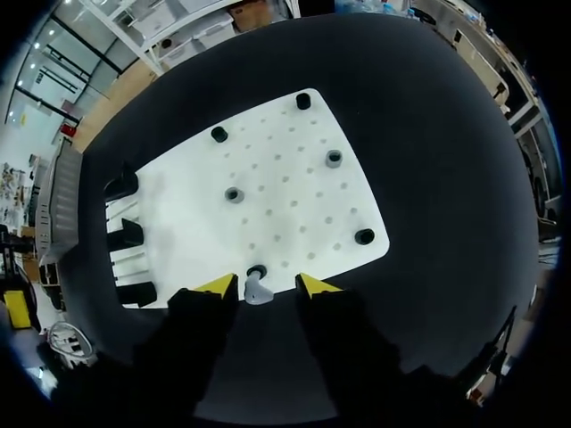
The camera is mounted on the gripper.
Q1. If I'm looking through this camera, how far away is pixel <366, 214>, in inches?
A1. 5.0 inches from the camera.

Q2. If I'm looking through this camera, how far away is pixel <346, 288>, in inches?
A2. 4.9 inches from the camera.

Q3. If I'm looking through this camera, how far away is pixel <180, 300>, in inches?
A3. 2.9 inches from the camera.

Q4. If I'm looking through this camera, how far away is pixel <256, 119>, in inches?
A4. 6.2 inches from the camera.

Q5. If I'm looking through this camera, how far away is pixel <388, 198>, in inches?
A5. 5.1 inches from the camera.

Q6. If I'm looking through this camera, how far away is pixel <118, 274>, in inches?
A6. 6.6 inches from the camera.

